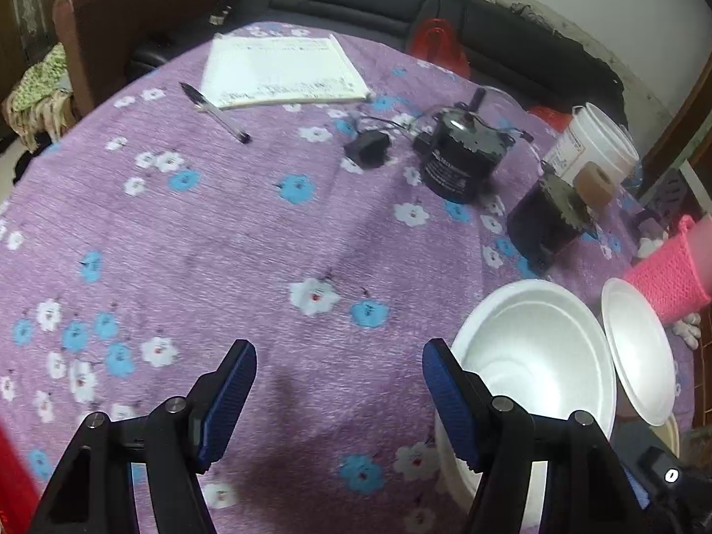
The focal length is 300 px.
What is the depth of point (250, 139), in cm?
22.5
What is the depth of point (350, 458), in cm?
12.7
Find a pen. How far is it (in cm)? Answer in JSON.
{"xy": [216, 113], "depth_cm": 23.5}
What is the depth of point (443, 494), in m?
0.120
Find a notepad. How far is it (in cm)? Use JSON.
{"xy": [280, 71], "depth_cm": 28.3}
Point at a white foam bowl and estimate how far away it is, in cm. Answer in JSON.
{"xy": [545, 350], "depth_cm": 14.8}
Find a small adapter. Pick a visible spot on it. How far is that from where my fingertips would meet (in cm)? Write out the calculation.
Where the fingertips would meet: pixel (337, 343), depth ~ 13.1 cm
Small adapter: pixel (368, 149), depth ~ 22.2 cm
Forward = object depth - fingertip depth = 22.2 - 13.1 = 9.1 cm
Right of the fingertips ~ 2.4 cm
Down from the fingertips ~ -12.3 cm
Total distance = sqrt(forward**2 + right**2 + down**2) = sqrt(9.1**2 + 2.4**2 + (-12.3)**2) = 15.5 cm
